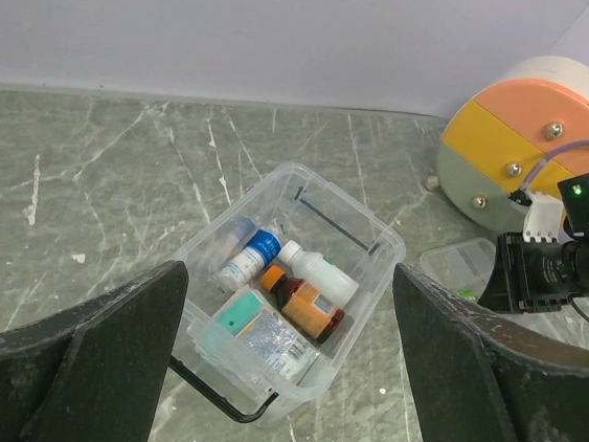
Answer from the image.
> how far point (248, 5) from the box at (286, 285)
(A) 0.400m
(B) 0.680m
A
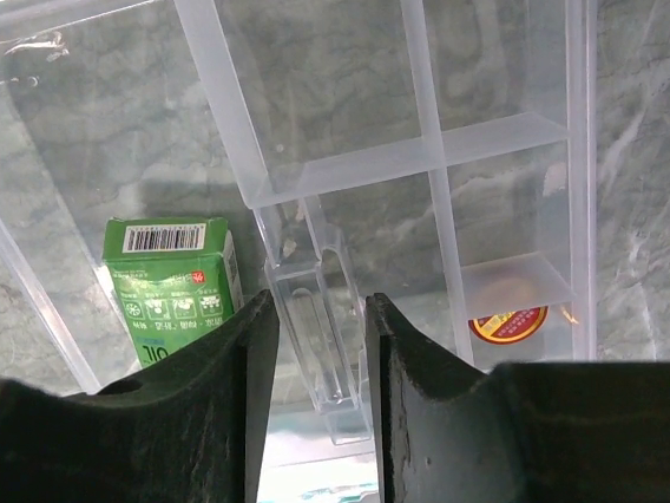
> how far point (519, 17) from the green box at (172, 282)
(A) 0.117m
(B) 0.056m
A
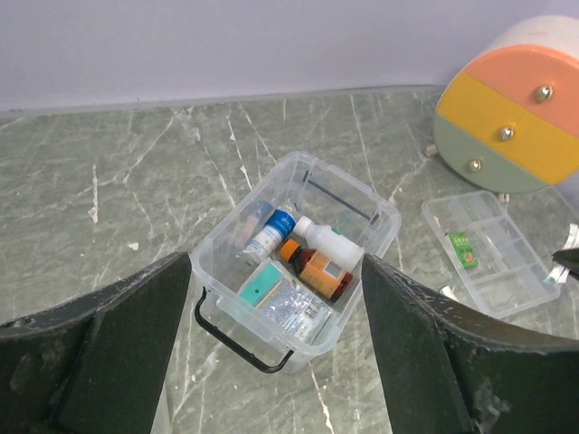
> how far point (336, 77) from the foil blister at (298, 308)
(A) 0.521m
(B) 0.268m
A
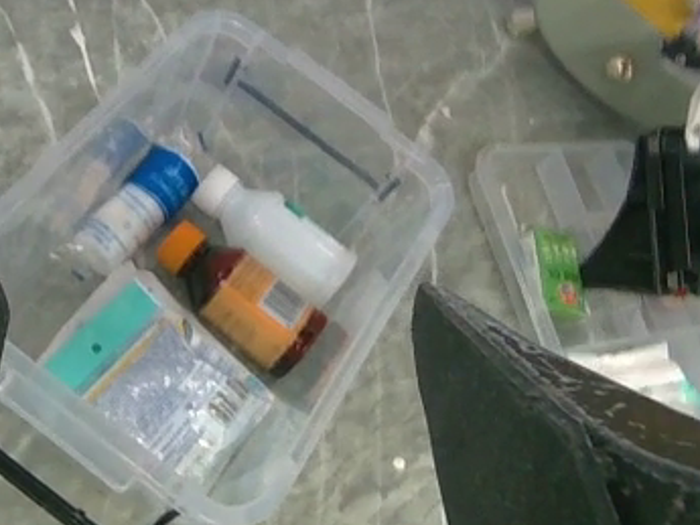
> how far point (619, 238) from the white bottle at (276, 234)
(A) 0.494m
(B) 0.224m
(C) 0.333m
B
